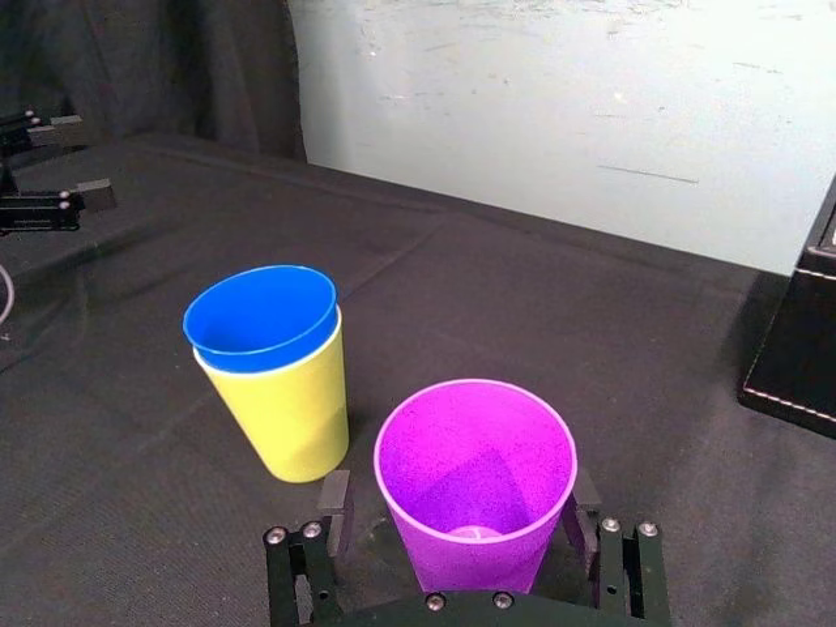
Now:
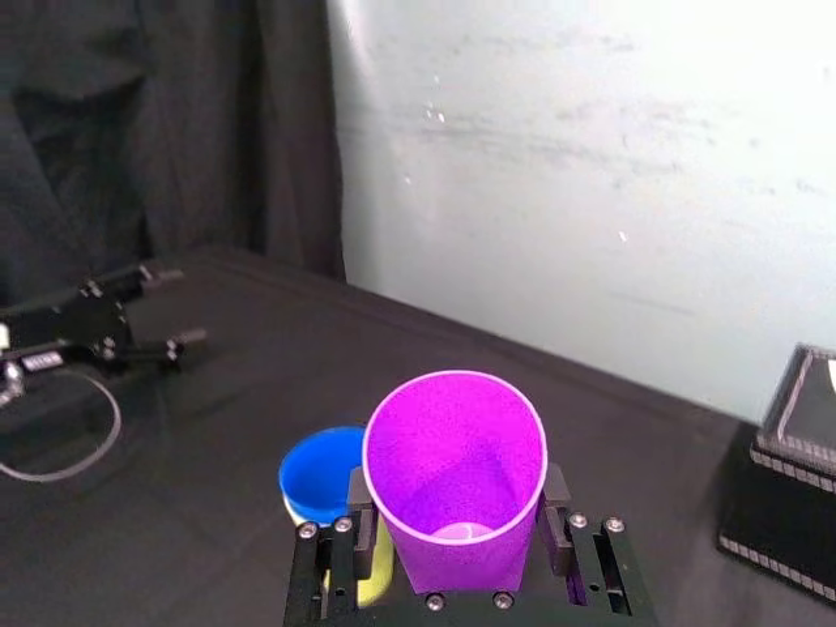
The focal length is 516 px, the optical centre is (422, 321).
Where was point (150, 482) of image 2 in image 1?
[63, 367]
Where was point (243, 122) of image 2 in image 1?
out of view
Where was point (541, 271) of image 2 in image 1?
[525, 147]
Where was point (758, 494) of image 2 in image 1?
[801, 323]
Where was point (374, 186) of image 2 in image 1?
[335, 63]
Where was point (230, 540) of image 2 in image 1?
[154, 422]
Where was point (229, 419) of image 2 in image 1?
[161, 299]
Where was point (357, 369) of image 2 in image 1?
[313, 241]
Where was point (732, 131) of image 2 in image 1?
out of view
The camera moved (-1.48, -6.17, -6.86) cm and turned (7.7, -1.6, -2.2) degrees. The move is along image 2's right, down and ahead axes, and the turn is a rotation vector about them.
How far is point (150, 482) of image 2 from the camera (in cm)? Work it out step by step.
In image 1: (63, 367)
Lens distortion: small
Corrected for the turn = (63, 367) rotated by (-7.7, 1.6, 2.2) degrees = (75, 423)
Disparity in x = 75 - 150 = -75 px
Pixels from centre = 75 - 422 = -347 px
Depth = (focal length · move right - pixels from centre · move ahead) / disparity = (516 · (-1.48) - (-347) · (-6.86)) / (-75) = (-763.68 - 2380.42) / (-75) = -3144.1 / (-75) = 41.9 cm
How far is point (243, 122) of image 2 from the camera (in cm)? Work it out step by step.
In image 1: out of view, so can't triangulate
Depth by eye ≈ 84.7 cm
